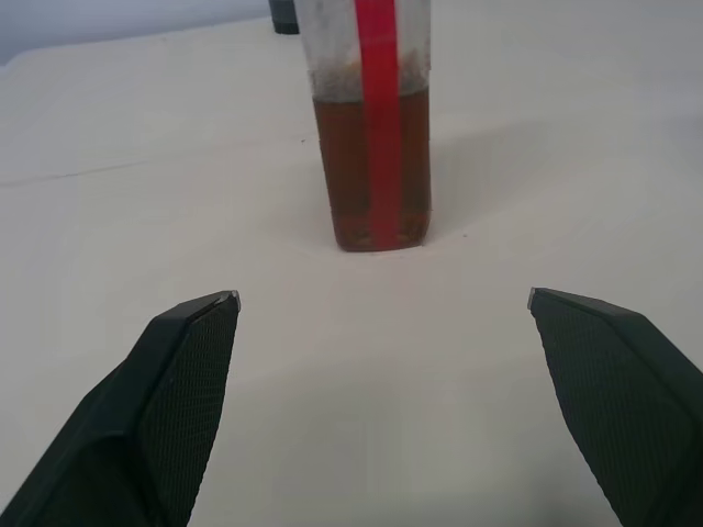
- range to the point at (385, 219): 18 cm.
- the point at (616, 455) camera depth: 7 cm.
- depth to the point at (416, 282): 17 cm.
- the point at (372, 215) z distance from camera: 18 cm.
